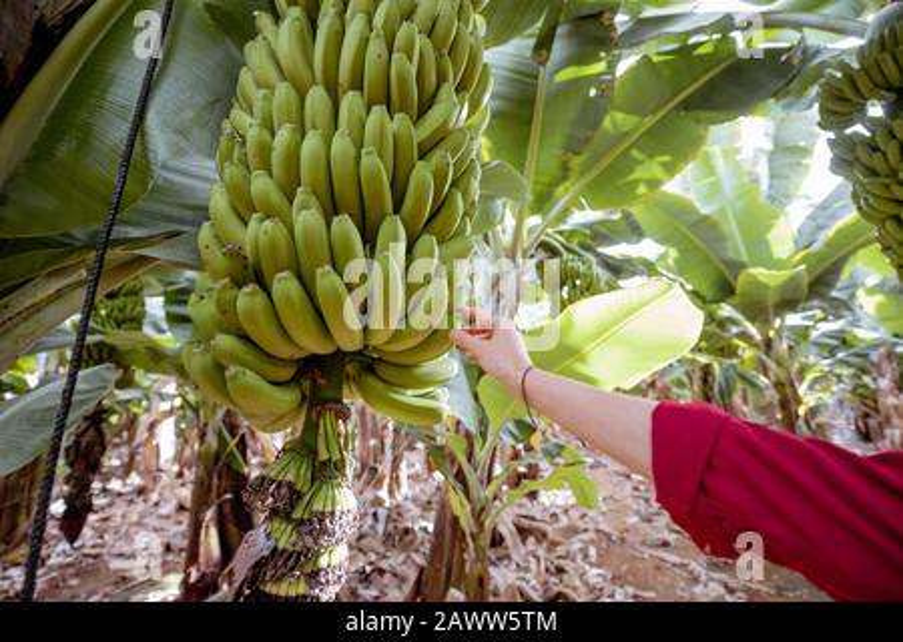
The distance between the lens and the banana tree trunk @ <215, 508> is 2.21 m.
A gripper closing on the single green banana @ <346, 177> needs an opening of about 0.03 m.
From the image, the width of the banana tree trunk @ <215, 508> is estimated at 0.19 m.
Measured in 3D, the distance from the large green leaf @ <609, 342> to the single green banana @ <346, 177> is 0.72 m.
